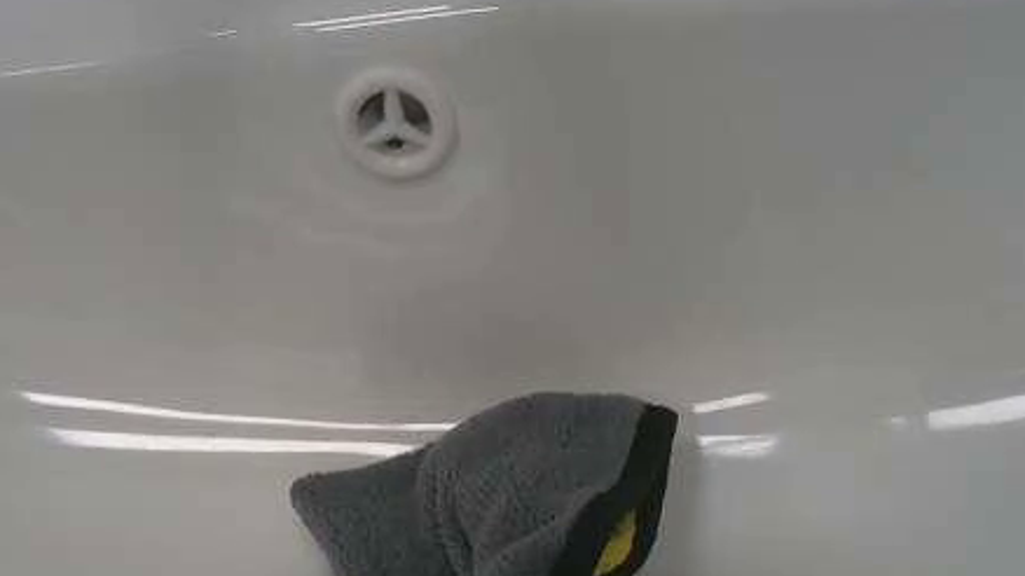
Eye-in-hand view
Is the drain small enough across to fit a 1 centimetre opening? Reply YES or NO. NO
Could you tell me how far apart the drain @ (394, 111) and the white ceramic washbasin @ (841, 151) really are? Reply in plain English. Approximately 10.5 centimetres.
